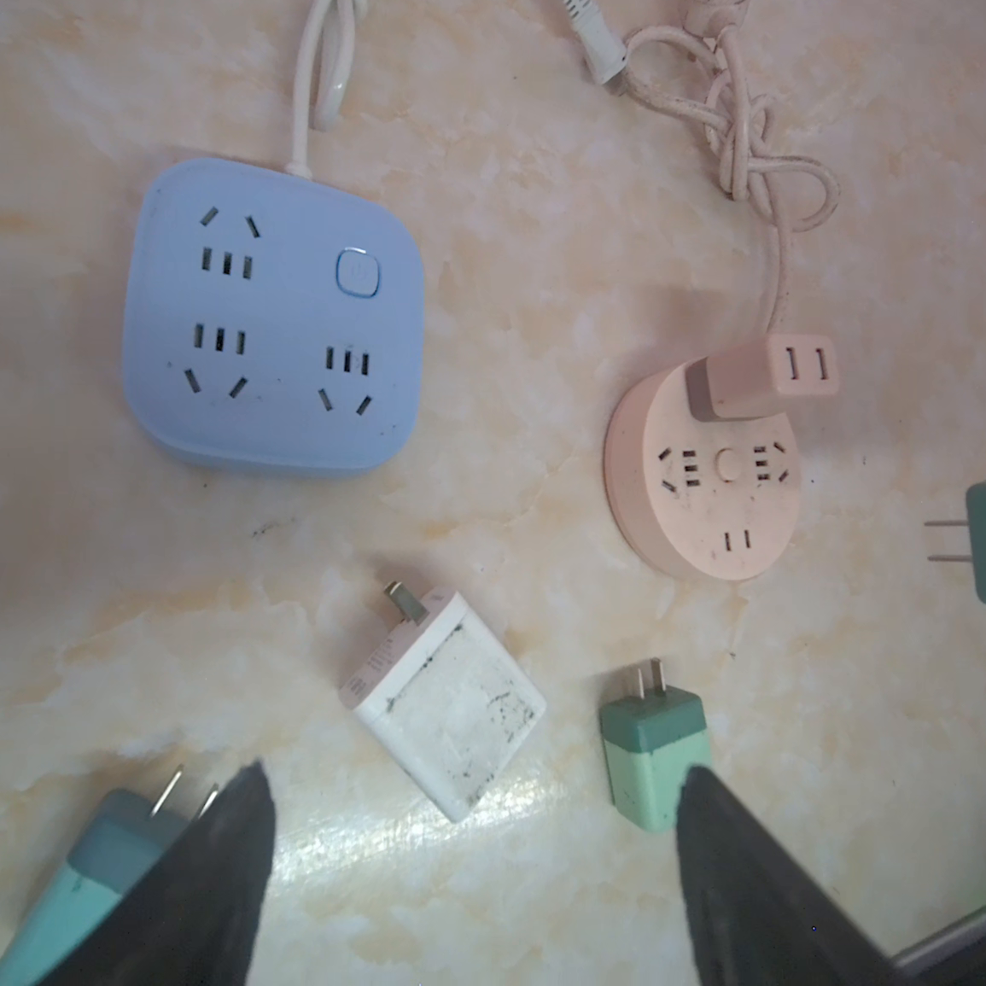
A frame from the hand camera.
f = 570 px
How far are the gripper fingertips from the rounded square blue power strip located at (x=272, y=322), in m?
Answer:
about 0.156 m
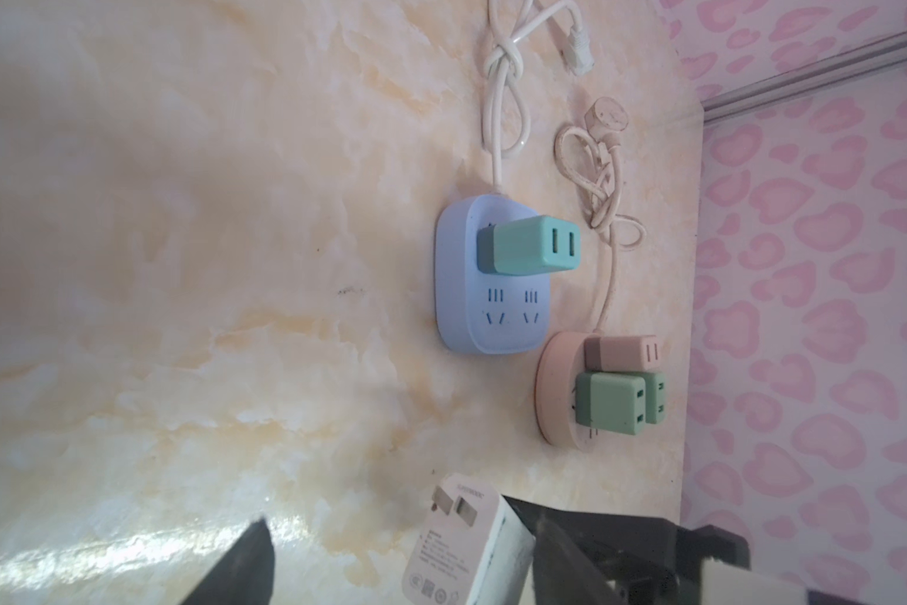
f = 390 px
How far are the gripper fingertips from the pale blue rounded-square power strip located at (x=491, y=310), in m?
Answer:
about 0.177 m
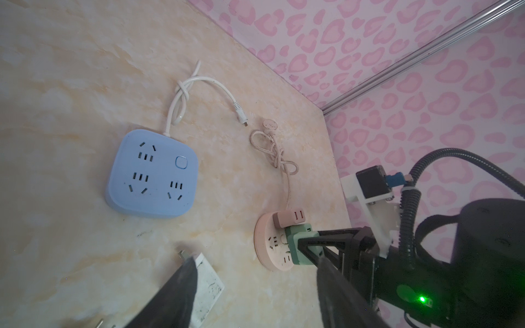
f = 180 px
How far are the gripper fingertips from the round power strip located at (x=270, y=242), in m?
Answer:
about 0.243 m
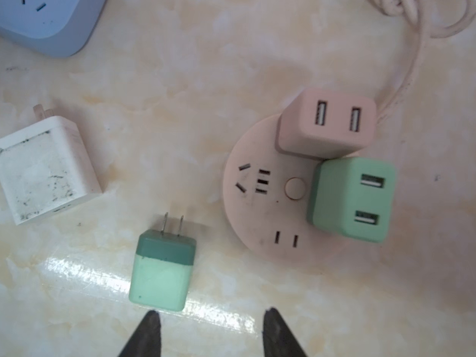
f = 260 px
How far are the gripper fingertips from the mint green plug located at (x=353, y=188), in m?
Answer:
about 0.095 m
